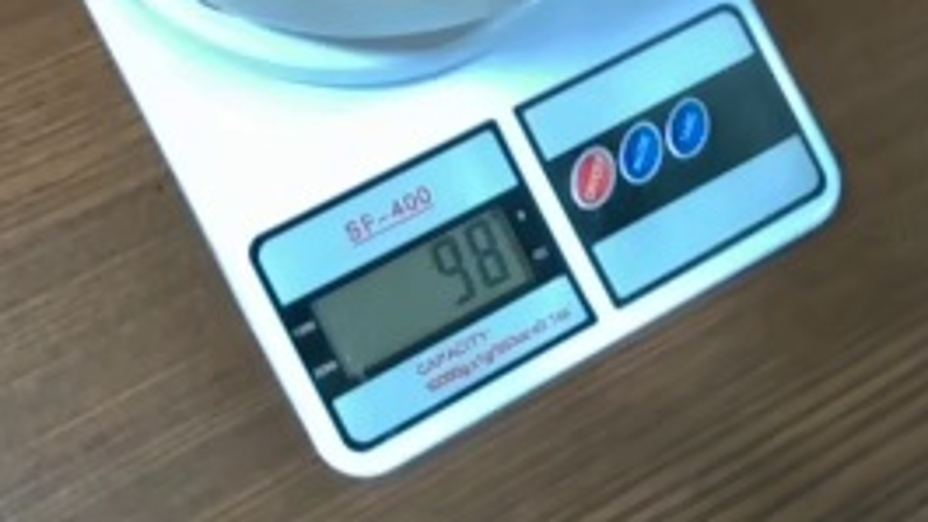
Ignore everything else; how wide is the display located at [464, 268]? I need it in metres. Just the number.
0.020
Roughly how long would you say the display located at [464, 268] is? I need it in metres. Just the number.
0.051
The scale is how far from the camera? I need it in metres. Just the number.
0.277
